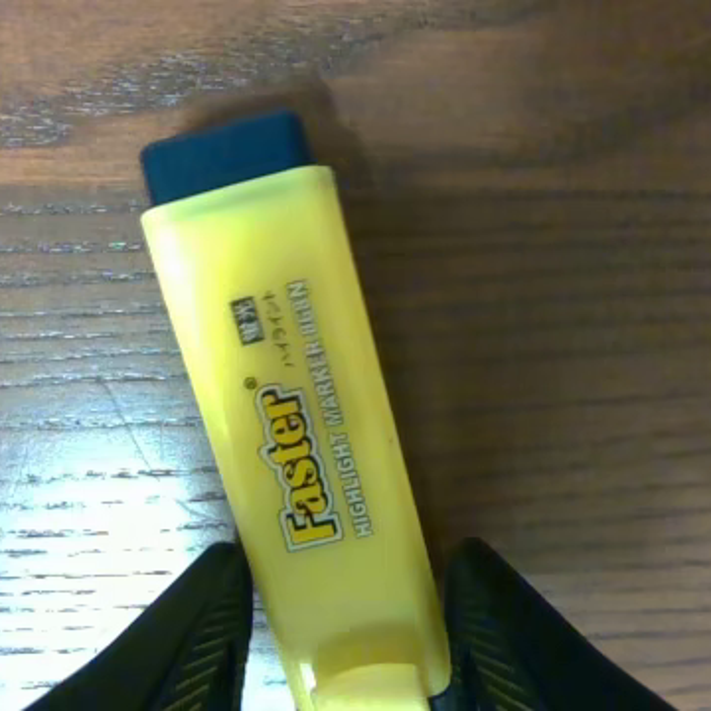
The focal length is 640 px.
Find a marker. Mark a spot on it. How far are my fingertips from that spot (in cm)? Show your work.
Where the fingertips would meet: at (342, 588), depth ≈ 9.5 cm
Marker: at (241, 224), depth ≈ 7.9 cm
Ahead = object depth - fingertip depth = 7.9 - 9.5 = -1.6 cm
Right of the fingertips ≈ -1.2 cm
Down from the fingertips ≈ -5.1 cm
Distance = sqrt(ahead^2 + right^2 + down^2) = sqrt((-1.6)^2 + (-1.2)^2 + (-5.1)^2) = 5.5 cm
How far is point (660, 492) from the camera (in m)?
0.10
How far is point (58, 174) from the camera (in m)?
0.09
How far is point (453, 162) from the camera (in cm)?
9.4
